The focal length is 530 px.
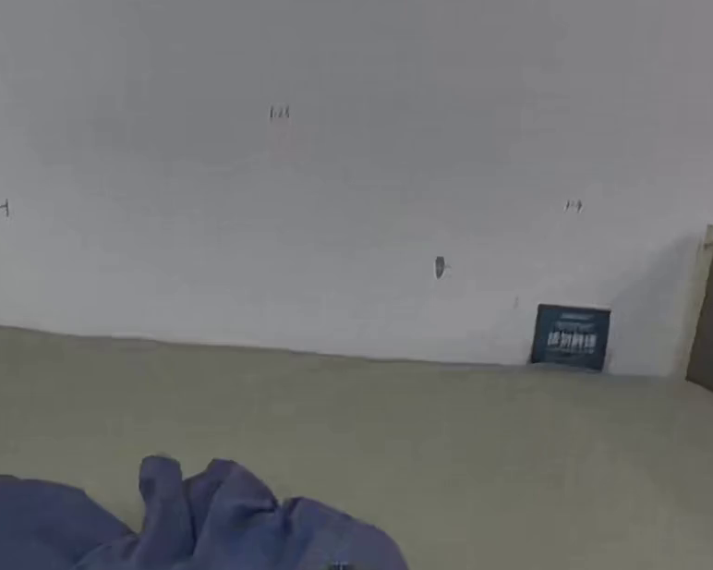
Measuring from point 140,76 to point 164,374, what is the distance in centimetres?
60.2

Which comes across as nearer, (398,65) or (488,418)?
(488,418)

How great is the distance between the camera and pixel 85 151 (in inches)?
39.05

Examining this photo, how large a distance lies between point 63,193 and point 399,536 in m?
0.97

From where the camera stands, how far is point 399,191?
3.353 ft

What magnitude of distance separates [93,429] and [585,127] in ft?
3.41

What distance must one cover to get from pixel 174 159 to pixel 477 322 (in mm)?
704

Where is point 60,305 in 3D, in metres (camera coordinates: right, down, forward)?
(-0.660, 0.033, 1.052)

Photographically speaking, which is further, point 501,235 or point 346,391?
point 501,235

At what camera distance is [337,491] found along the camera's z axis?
21.37 inches

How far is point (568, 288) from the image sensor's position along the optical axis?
3.488ft

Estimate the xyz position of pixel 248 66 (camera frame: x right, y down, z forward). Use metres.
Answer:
(-0.208, -0.431, 0.967)

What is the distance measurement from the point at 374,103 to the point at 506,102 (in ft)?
0.86

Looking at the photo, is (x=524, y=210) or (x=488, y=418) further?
(x=524, y=210)

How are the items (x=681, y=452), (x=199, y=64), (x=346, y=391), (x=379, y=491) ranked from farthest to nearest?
1. (x=199, y=64)
2. (x=346, y=391)
3. (x=681, y=452)
4. (x=379, y=491)

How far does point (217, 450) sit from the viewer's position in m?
0.61

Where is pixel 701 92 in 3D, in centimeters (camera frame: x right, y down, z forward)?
(77.2, -45.2, 97.7)

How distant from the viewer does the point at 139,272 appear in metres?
1.04

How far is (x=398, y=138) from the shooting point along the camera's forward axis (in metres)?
1.00

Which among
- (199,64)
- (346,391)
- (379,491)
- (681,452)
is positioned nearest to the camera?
(379,491)

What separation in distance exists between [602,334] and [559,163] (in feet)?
1.26

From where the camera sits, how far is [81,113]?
3.198 ft

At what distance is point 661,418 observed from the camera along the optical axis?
763mm
